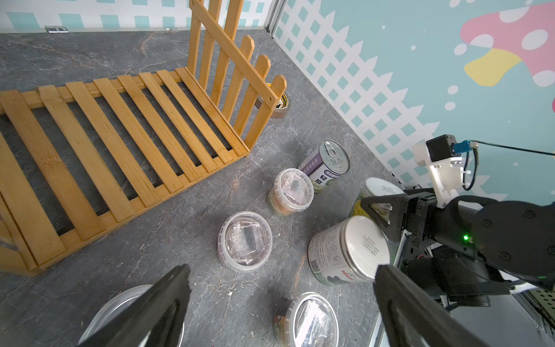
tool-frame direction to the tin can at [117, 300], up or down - down
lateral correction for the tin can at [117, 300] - left
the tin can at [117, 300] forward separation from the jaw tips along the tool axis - 4.1cm
